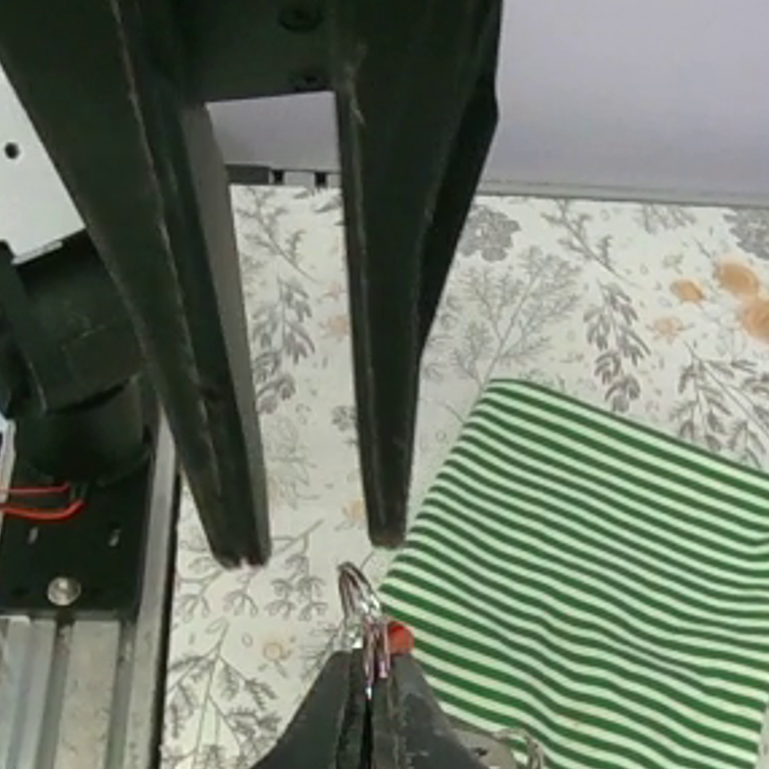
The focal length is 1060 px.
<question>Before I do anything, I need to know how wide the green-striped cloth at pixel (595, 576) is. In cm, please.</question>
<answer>18.8cm or so.</answer>
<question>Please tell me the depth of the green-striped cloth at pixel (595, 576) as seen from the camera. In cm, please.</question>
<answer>It's 52.8cm away.</answer>
